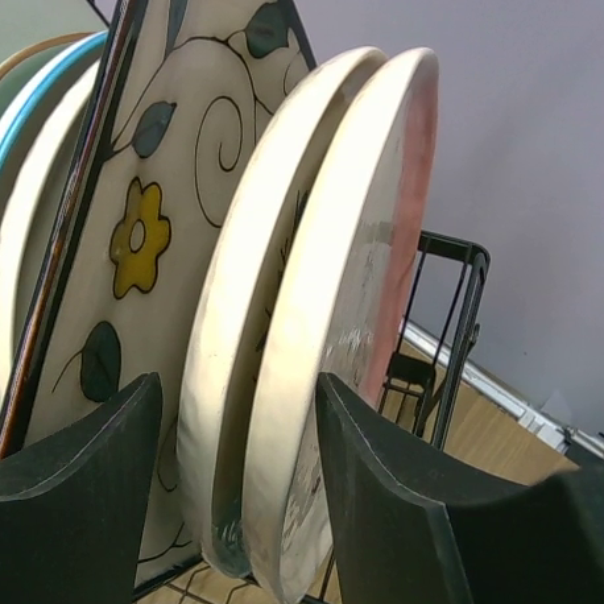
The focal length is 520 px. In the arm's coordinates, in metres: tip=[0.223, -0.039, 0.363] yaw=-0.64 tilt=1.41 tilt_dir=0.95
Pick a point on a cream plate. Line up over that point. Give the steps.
Cream plate: pixel (247, 343)
Spot straight below the gripper: (235, 387)
Error right in the picture ≈ 0.008 m
Error up in the picture ≈ 0.000 m
Picture right, in the arm's axes = (cos(yaw), sin(yaw)) = (cos(-0.64), sin(-0.64)) = (0.802, -0.597)
Picture up, in the arm's axes = (-sin(yaw), cos(yaw)) = (0.597, 0.802)
Move = error right * picture right + error up * picture up = 0.008 * (0.802, -0.597) + 0.000 * (0.597, 0.802) = (0.006, -0.005) m
Goal = tip + move = (0.223, -0.039) + (0.006, -0.005) = (0.229, -0.044) m
Distance to move = sqrt(0.006^2 + (-0.005)^2) = 0.008 m
Lined up before moving (within 0.02 m)? 0.008 < 0.02, so yes
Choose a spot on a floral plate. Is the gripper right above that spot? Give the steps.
Floral plate: pixel (161, 224)
Spot straight below the gripper: (235, 387)
Error right in the picture ≈ -0.019 m
Error up in the picture ≈ 0.044 m
Picture right, in the arm's axes = (cos(yaw), sin(yaw)) = (cos(-0.64), sin(-0.64)) = (0.802, -0.597)
Picture up, in the arm's axes = (-sin(yaw), cos(yaw)) = (0.597, 0.802)
Move = error right * picture right + error up * picture up = -0.019 * (0.802, -0.597) + 0.044 * (0.597, 0.802) = (0.011, 0.047) m
Goal = tip + move = (0.223, -0.039) + (0.011, 0.047) = (0.234, 0.008) m
Distance to move = sqrt(0.011^2 + 0.047^2) = 0.048 m
Lined up (within 0.02 m)? 0.048 >= 0.02, so no
